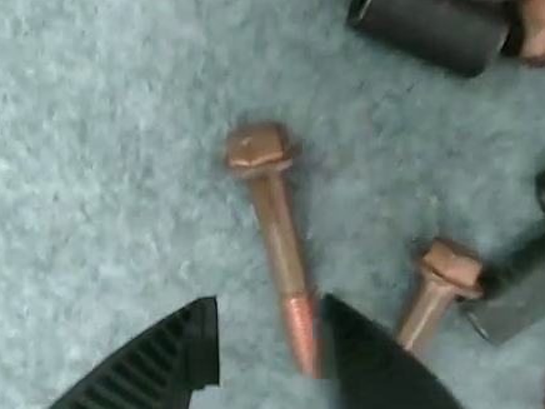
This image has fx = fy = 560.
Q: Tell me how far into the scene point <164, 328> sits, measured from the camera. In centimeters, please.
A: Around 11.7 centimeters
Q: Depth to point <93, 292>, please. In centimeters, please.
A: Around 16.0 centimeters
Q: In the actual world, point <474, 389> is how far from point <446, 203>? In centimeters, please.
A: Around 6.3 centimeters
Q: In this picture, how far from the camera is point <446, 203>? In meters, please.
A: Around 0.163 meters
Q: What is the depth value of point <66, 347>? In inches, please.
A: Around 6.4 inches
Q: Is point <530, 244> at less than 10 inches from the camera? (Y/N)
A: Y
